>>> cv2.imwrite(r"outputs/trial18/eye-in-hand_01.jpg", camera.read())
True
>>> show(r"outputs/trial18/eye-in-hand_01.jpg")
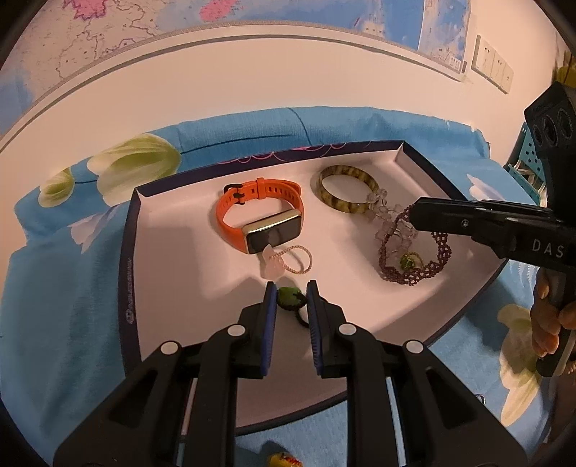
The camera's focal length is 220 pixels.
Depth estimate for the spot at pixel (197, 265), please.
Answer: 14.5 cm
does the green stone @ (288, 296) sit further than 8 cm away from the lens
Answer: yes
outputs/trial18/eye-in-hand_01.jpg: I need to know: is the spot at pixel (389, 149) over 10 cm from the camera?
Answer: yes
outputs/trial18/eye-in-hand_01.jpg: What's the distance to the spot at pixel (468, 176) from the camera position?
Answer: 25.7 cm
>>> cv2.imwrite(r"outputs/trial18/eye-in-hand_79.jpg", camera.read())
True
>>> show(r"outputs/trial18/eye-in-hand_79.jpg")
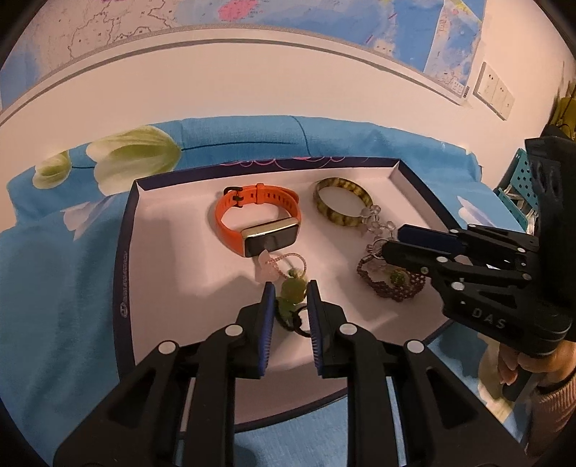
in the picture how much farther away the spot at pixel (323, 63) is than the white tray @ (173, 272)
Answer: 6.6 cm
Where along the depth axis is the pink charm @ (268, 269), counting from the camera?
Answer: 14.7 cm
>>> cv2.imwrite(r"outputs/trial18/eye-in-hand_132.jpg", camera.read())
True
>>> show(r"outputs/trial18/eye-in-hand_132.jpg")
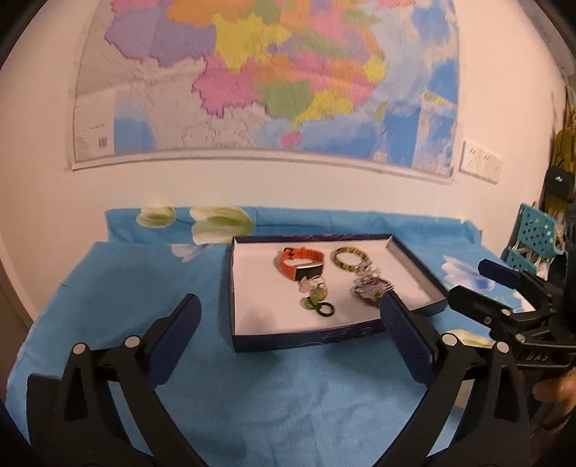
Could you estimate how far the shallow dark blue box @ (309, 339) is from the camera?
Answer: 20.2 cm
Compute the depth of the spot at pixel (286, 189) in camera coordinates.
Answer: 41.2 cm
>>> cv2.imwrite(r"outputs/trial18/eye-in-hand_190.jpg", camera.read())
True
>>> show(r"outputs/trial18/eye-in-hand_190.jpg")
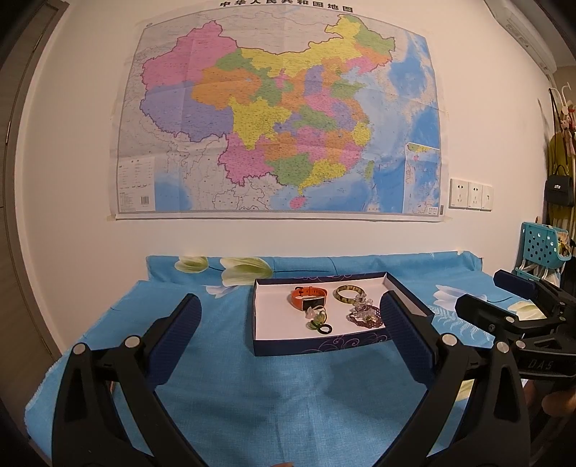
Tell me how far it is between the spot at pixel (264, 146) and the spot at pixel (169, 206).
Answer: 26.7 cm
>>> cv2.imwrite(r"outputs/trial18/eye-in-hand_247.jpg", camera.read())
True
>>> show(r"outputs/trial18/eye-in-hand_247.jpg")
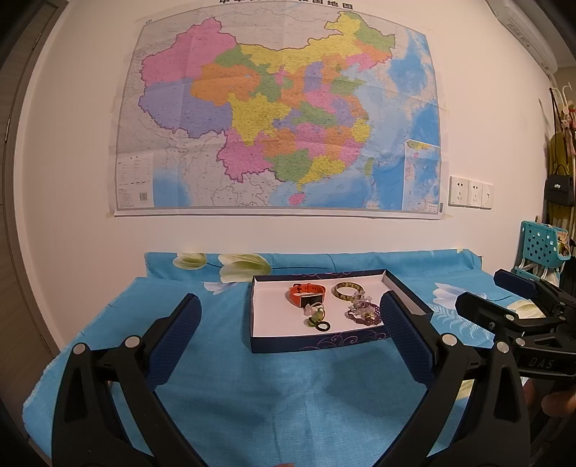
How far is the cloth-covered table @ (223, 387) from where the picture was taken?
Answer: 20.1 cm
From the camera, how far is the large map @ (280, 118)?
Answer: 44.7 cm
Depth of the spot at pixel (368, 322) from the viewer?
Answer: 32.9 cm
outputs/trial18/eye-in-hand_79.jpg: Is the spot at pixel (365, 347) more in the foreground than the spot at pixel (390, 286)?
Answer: yes
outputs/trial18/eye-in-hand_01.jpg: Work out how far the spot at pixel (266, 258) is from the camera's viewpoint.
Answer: 14.6 cm
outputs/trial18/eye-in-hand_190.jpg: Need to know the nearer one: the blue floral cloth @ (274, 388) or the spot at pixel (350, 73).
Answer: the blue floral cloth @ (274, 388)
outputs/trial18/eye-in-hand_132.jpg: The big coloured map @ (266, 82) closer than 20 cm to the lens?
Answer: no
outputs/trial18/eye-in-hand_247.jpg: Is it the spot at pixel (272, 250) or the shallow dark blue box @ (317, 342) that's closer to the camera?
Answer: the shallow dark blue box @ (317, 342)
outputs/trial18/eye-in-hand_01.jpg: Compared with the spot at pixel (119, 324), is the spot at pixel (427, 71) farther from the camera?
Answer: yes
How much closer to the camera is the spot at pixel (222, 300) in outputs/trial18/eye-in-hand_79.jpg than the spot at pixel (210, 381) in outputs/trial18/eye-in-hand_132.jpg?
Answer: 2.5 cm
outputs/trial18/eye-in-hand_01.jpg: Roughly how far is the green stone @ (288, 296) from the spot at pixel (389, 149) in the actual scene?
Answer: 20.9 cm
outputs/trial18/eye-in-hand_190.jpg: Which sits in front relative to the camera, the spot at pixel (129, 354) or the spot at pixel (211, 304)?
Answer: the spot at pixel (129, 354)
